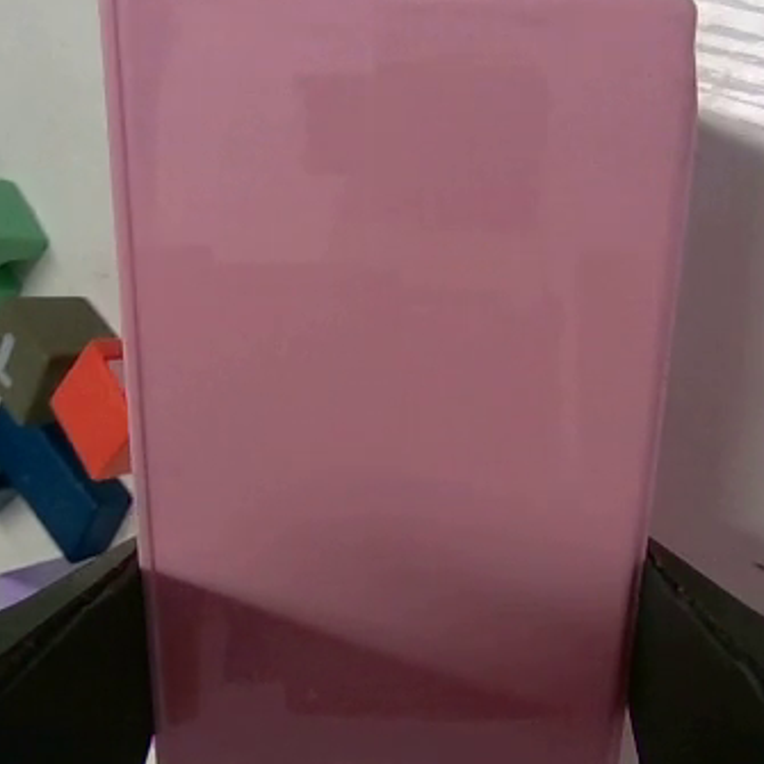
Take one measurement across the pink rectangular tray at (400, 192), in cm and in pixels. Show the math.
Real span ~ 7.1 cm
Edges: (135, 474), (651, 474)
Apparent span = 651 - 135 = 516 px
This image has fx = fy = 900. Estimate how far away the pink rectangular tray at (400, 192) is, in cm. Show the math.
Depth = focal length * real span / apparent span = 900 * 7.1 / 516 = 12.4 cm
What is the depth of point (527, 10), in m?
0.108
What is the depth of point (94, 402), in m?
0.253
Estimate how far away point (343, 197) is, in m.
0.113
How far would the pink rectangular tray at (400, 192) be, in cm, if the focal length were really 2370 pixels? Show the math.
Depth = focal length * real span / apparent span = 2370 * 7.1 / 516 = 32.6 cm
